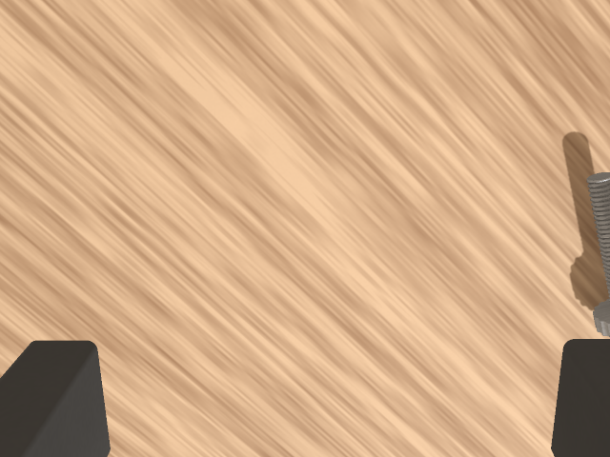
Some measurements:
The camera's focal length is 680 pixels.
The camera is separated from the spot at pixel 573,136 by 206 mm.
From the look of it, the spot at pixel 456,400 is 233 mm from the camera.
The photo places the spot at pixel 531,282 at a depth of 220 mm.
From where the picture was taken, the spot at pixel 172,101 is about 205 mm away.
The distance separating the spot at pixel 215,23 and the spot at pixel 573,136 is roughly 113 mm.
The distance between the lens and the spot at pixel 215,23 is 198 mm.
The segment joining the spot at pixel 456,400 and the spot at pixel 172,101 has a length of 137 mm.
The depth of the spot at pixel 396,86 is 203 mm.
